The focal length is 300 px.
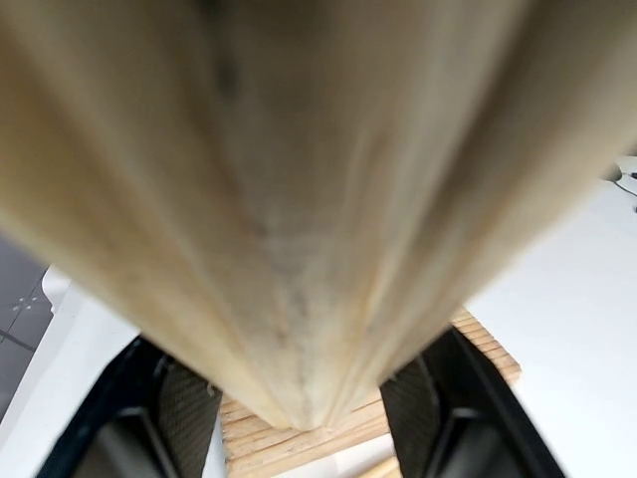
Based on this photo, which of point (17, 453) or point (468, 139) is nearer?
point (468, 139)

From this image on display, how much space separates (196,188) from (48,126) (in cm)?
4.7

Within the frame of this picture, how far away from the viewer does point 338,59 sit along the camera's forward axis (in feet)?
0.21

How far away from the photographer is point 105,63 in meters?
0.07

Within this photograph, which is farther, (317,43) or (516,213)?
(516,213)

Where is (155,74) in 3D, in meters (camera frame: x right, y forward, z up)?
(-0.036, 0.070, 0.042)

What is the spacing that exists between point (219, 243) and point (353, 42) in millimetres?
53

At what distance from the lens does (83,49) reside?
0.237ft

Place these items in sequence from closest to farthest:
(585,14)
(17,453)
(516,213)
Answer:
(585,14), (516,213), (17,453)

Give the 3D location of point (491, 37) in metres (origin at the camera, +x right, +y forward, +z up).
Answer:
(0.038, 0.063, 0.046)

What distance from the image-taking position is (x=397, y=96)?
66 mm

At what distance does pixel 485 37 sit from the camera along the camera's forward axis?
6.3 cm

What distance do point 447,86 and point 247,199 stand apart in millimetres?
51

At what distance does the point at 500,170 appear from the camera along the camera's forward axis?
0.250 feet

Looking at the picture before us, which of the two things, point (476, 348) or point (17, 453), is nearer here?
point (476, 348)

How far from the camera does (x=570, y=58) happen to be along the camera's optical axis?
0.218 feet

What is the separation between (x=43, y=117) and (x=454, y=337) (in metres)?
0.12

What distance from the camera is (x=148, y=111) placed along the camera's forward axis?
72 mm

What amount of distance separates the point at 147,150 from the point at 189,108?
1.5 cm

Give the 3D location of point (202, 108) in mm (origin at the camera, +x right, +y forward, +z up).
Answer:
(-25, 70, 34)

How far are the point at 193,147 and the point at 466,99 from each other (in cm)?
6.3

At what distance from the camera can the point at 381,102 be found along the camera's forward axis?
66mm

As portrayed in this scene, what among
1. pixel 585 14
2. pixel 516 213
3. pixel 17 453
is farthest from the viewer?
pixel 17 453
